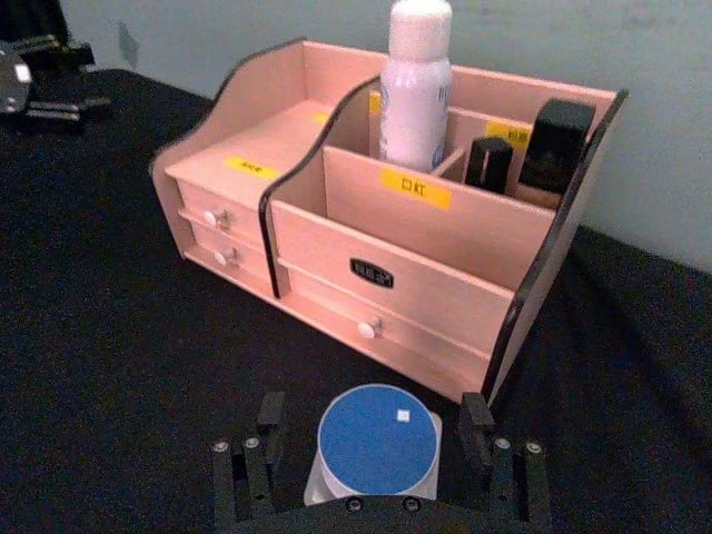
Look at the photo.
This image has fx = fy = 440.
Can you tell how far point <208, 180> is from the camera, in inches? Answer in JSON.
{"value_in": 12.6}

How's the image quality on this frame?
It's a bit grainy and soft, with dark areas losing detail.

Depth-wise, which is further back, the yellow label at <414, 187> or point <304, 76>? Answer in JSON.
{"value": "point <304, 76>"}

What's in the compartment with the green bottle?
No green bottle; the bottle there is white.

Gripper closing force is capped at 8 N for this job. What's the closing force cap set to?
8 N

What's nearer the camera in this picture, point <96, 19> or the dark oval badge at <371, 272>? Answer in JSON.
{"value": "dark oval badge at <371, 272>"}

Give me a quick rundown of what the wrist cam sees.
A light wooden desktop organizer with drawers and open compartments sits on a black cloth, holding a white bottle and a couple of black items. In front of it, between the gripper fingers, is a container with a round blue top. A pale wall is behind, and some dark equipment shows at the upper left.

farther from camera: point <460, 217> than point <86, 266>? Answer in JSON.
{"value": false}

